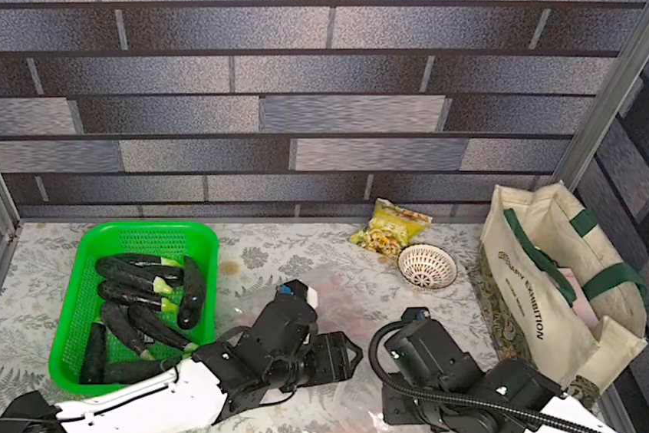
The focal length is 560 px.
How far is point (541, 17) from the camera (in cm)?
93.0
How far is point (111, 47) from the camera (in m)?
0.963
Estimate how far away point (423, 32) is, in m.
0.959
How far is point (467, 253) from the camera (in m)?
1.182
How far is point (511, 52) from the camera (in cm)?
98.2
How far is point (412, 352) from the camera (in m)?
0.603
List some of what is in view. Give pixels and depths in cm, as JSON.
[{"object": "long eggplant lower stem", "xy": [123, 295], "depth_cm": 105.6}, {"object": "yellow snack packet", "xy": [390, 228], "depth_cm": 116.2}, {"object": "beige tote bag green handles", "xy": [574, 302], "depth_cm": 82.5}, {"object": "small patterned bowl", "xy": [425, 264], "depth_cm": 113.3}]
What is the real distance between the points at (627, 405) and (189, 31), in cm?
102.5
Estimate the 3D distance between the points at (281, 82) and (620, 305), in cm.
67.6
